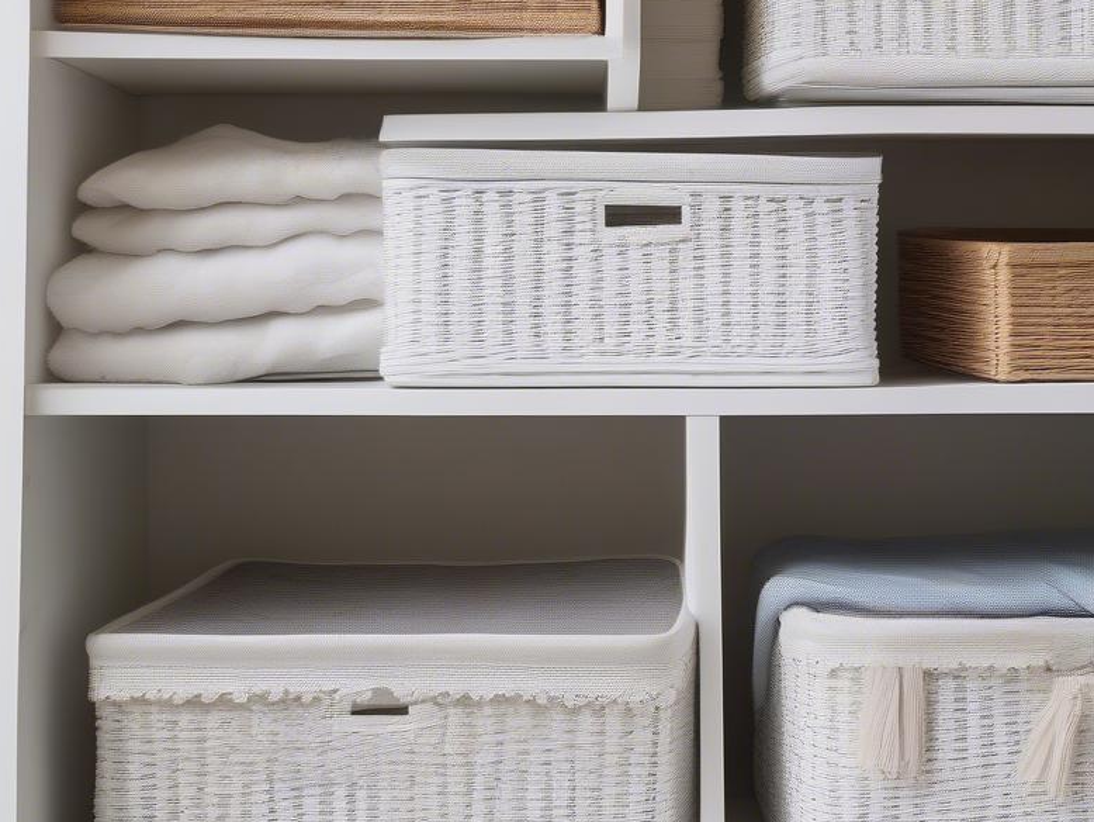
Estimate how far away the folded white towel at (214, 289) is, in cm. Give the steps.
Edges: (48, 300), (382, 270)
True size ≈ 27.9 cm
Size in the image = √((382 − 48)² + (300 − 270)²) = 335 px
Focal length ≈ 1470 px
Depth = focal length × true size / size in the image = 1470 × 27.9 / 335 = 122.4 cm
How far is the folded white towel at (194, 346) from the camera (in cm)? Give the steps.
Edges: (46, 355), (382, 342)
True size ≈ 27.9 cm
Size in the image = √((382 − 46)² + (355 − 342)²) = 336 px
Depth = focal length × true size / size in the image = 1470 × 27.9 / 336 = 122.1 cm
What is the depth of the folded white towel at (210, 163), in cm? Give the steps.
Edges: (78, 188), (381, 167)
True size ≈ 25.7 cm
Size in the image = √((381 − 78)² + (188 − 167)²) = 304 px
Depth = focal length × true size / size in the image = 1470 × 25.7 / 304 = 124.3 cm
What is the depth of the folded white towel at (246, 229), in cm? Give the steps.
Edges: (71, 233), (382, 221)
True size ≈ 26.1 cm
Size in the image = √((382 − 71)² + (233 − 221)²) = 311 px
Depth = focal length × true size / size in the image = 1470 × 26.1 / 311 = 123.4 cm
